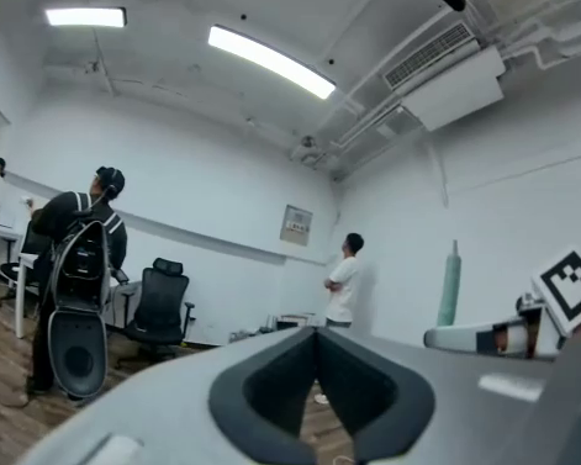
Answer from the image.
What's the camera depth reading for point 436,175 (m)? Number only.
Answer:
1.62
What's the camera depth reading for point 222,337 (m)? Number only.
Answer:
2.24
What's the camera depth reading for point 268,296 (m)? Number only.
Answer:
2.58
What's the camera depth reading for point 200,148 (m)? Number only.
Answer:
2.42
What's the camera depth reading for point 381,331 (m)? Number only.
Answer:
1.74
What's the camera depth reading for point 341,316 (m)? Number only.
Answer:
1.69
